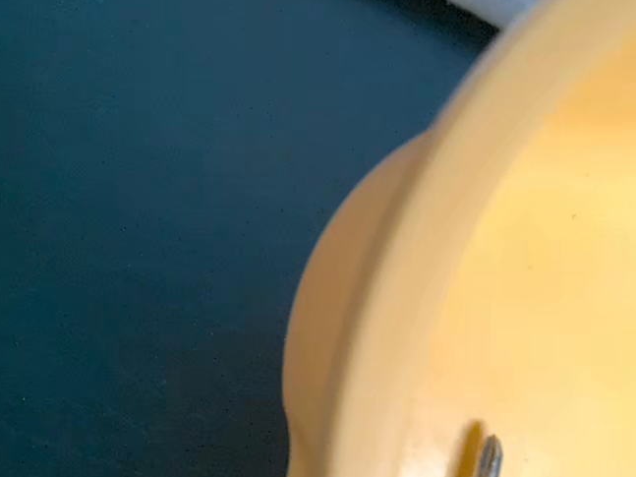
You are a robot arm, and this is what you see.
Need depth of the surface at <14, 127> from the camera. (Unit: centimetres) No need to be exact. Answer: 15
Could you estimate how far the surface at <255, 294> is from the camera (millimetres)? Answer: 159
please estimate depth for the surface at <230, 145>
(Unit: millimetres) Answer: 166
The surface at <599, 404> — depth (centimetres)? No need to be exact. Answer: 13
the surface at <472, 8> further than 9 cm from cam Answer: yes
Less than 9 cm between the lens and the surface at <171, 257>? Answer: no
